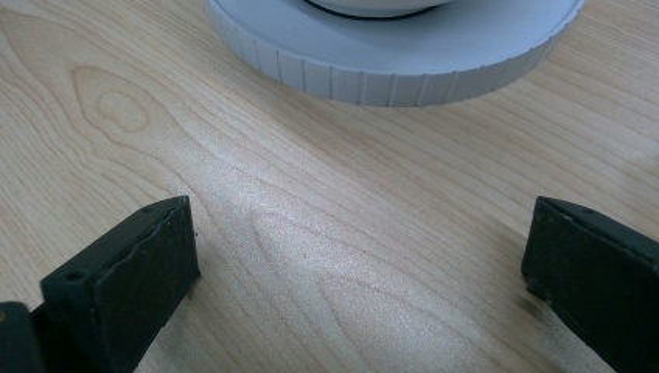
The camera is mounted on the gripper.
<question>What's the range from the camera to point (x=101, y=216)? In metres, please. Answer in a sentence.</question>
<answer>It's about 0.103 m away.</answer>
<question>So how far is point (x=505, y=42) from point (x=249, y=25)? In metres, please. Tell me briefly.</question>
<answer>Around 0.091 m.</answer>
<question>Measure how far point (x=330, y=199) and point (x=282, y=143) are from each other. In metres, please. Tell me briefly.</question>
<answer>Straight line: 0.026 m.</answer>
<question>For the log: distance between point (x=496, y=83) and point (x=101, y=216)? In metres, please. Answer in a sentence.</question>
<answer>I get 0.139 m.</answer>
